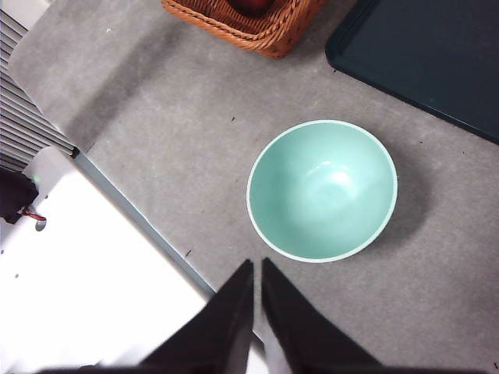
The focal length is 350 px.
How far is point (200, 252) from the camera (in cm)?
36.2
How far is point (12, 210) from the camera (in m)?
0.470
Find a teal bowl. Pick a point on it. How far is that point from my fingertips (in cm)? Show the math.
Where the fingertips would meet: pixel (258, 270), depth ≈ 12.3 cm
Teal bowl: pixel (321, 192), depth ≈ 33.3 cm
Forward = object depth - fingertip depth = 33.3 - 12.3 = 21.0 cm
Right of the fingertips ≈ 6.2 cm
Down from the fingertips ≈ -2.3 cm
Total distance = sqrt(forward^2 + right^2 + down^2) = sqrt(21.0^2 + 6.2^2 + (-2.3)^2) = 22.0 cm
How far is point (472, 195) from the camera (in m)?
0.287
